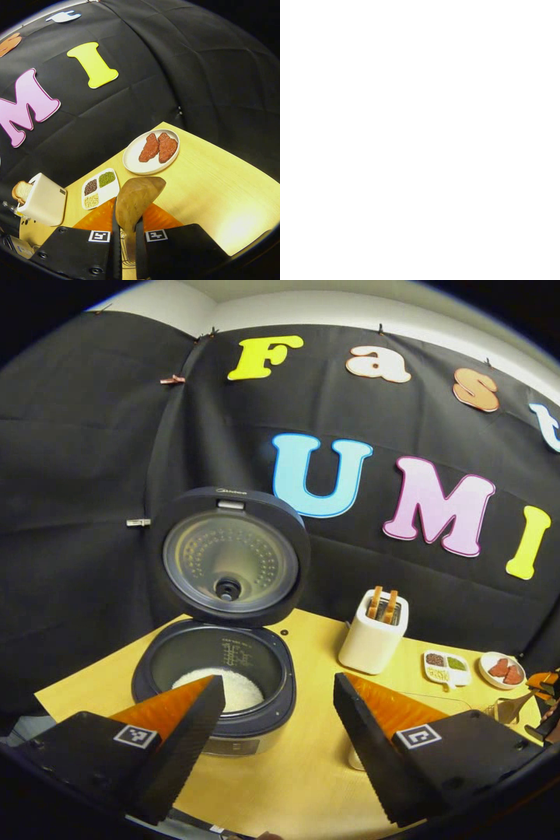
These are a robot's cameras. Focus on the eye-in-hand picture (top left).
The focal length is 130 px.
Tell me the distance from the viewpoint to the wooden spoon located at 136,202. 8.2 cm
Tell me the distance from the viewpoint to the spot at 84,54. 45.1 cm
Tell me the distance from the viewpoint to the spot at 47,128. 47.3 cm
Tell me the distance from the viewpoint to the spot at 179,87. 68.2 cm
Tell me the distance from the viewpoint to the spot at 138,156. 43.7 cm
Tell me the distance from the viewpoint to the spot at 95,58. 48.7 cm
